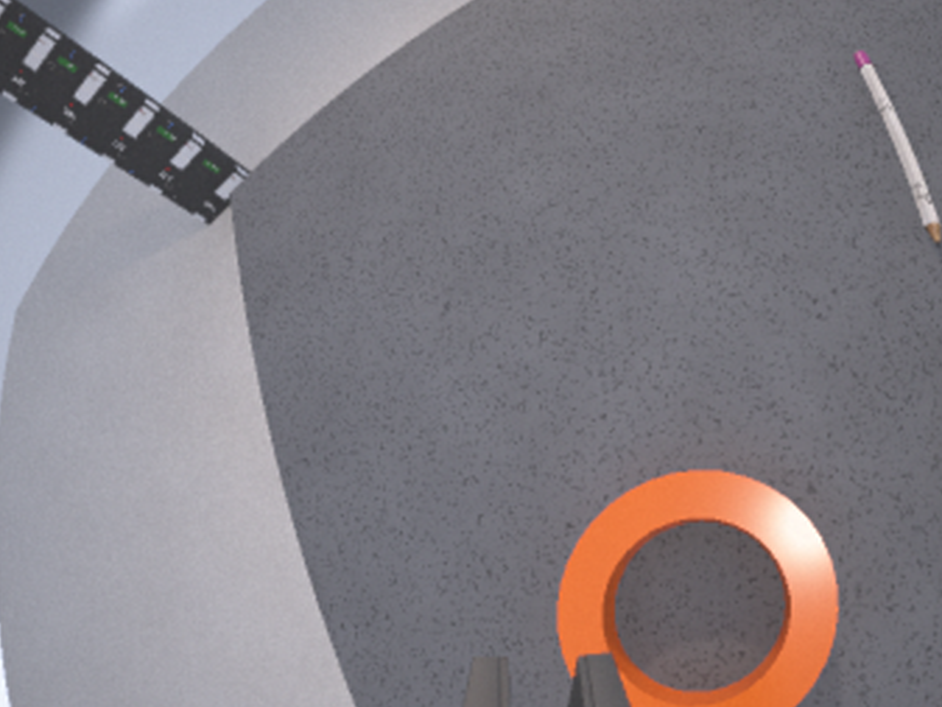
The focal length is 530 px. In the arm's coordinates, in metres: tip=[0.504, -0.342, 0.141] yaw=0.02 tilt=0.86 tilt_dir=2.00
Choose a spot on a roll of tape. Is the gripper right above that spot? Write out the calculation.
Roll of tape: at (725, 504)
Going straight down, the gripper lands at: (638, 623)
Offset right in the image ≈ 0.041 m
Offset up in the image ≈ 0.048 m
Image right, in the arm's axes = (cos(yaw), sin(yaw)) = (cos(0.02), sin(0.02)) = (1.000, 0.020)
Image up, in the arm's axes = (-sin(yaw), cos(yaw)) = (-0.020, 1.000)
Move = offset right × image right + offset up × image up = 0.041 × (1.000, 0.020) + 0.048 × (-0.020, 1.000) = (0.040, 0.049) m
Goal = tip + move = (0.504, -0.342) + (0.040, 0.049) = (0.544, -0.293) m
Distance to move = √(0.040² + 0.049²) = 0.063 m
Lined up (within 0.02 m)? 0.063 ≥ 0.02, so no
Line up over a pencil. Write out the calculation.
Pencil: at (901, 146)
Going straight down, the gripper lands at: (638, 623)
Offset right in the image ≈ 0.172 m
Offset up in the image ≈ 0.223 m
Image right, in the arm's axes = (cos(yaw), sin(yaw)) = (cos(0.02), sin(0.02)) = (1.000, 0.020)
Image up, in the arm's axes = (-sin(yaw), cos(yaw)) = (-0.020, 1.000)
Move = offset right × image right + offset up × image up = 0.172 × (1.000, 0.020) + 0.223 × (-0.020, 1.000) = (0.168, 0.226) m
Goal = tip + move = (0.504, -0.342) + (0.168, 0.226) = (0.672, -0.116) m
Distance to move = √(0.168² + 0.226²) = 0.282 m
Already lined up (within 0.02 m)? 0.282 ≥ 0.02, so no
